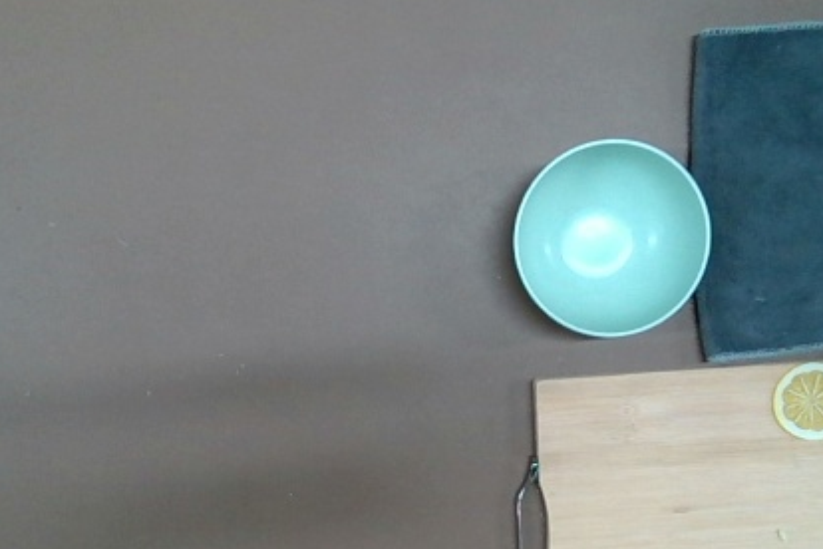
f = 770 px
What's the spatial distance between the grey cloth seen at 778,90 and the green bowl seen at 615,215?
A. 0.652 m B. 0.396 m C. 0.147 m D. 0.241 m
C. 0.147 m
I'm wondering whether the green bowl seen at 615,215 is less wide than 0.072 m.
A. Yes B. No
B. No
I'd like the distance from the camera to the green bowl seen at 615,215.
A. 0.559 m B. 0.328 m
A. 0.559 m
